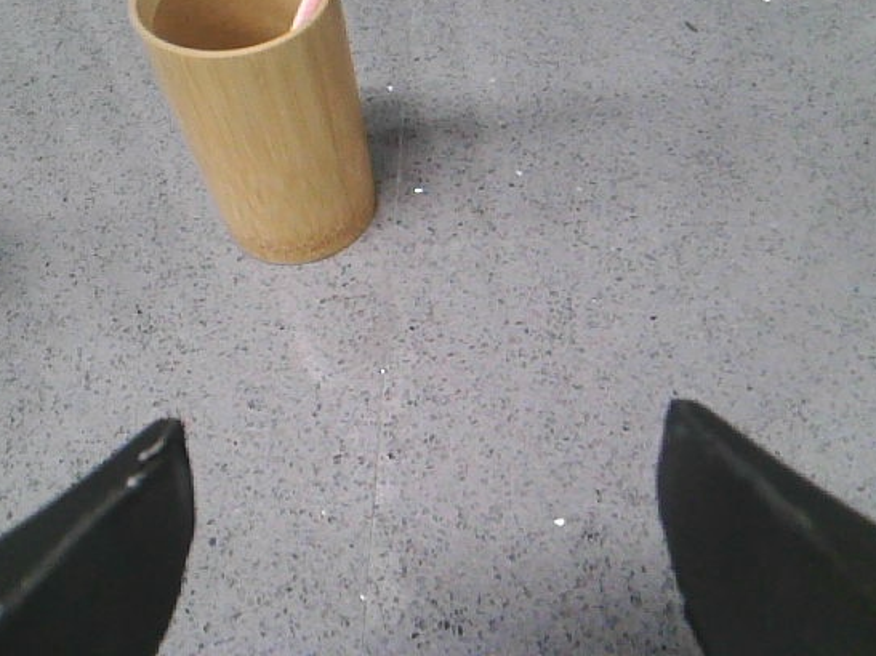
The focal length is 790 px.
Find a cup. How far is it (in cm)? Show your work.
Location: (261, 95)
Opposite edges: (183, 131), (350, 57)
Span in the image = √((350 − 183)² + (131 − 57)²) = 183 px
Real span ≈ 7.4 cm
Depth = focal length × real span / span in the image = 790 × 7.4 / 183 = 31.9 cm
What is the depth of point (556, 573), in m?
0.292
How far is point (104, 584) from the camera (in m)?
0.085
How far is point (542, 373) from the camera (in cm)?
34.0
